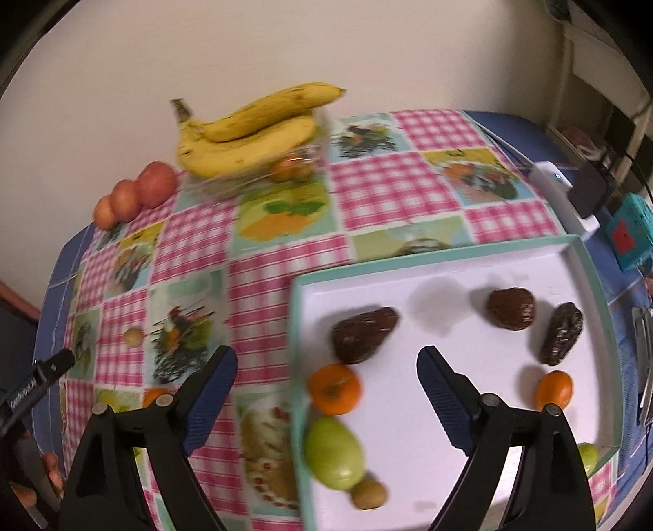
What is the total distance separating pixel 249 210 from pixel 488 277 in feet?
0.87

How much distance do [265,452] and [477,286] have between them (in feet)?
0.74

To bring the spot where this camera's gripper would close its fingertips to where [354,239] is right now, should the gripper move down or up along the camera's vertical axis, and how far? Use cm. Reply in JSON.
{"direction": "up", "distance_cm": 7.5}

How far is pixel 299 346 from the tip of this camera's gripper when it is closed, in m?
0.05

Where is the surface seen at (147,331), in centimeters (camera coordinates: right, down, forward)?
(-20.9, 5.9, 23.7)

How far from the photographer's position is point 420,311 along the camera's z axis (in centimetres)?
18.9

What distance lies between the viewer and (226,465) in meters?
0.16

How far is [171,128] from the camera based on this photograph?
31.6 centimetres

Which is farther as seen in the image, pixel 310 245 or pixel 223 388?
pixel 310 245

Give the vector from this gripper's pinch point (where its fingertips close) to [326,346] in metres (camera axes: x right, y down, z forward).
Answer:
(0.000, 0.015, 0.063)

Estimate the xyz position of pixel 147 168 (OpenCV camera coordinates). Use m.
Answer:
(-0.295, -0.186, 0.308)

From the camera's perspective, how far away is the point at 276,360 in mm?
199

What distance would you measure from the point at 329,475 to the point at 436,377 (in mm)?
97

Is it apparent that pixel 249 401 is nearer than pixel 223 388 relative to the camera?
No

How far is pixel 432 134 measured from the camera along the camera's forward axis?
299 millimetres

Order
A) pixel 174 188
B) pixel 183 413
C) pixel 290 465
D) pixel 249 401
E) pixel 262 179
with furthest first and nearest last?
pixel 174 188
pixel 262 179
pixel 249 401
pixel 290 465
pixel 183 413

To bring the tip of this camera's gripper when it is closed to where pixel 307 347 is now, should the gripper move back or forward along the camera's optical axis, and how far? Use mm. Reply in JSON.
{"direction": "forward", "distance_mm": 64}

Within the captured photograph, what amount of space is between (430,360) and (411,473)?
0.380 feet

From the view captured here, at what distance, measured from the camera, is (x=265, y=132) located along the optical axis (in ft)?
0.83

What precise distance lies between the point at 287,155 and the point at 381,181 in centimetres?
10.8

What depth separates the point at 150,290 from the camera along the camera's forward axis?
258 millimetres

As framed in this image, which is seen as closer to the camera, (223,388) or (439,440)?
(223,388)

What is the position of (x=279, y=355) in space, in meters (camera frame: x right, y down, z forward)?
(-0.038, 0.063, 0.200)

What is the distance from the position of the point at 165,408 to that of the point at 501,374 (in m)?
0.21

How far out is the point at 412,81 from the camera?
29.6 cm

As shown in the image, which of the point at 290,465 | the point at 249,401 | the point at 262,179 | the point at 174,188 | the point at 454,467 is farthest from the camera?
the point at 174,188

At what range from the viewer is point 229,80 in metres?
0.27
